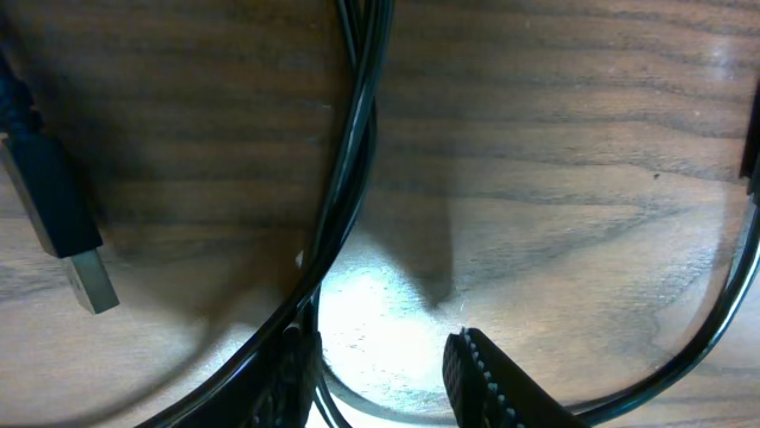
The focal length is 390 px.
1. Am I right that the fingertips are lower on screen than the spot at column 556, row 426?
Nope
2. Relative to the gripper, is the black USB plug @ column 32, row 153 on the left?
Yep
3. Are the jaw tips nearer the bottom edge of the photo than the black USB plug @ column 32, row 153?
Yep
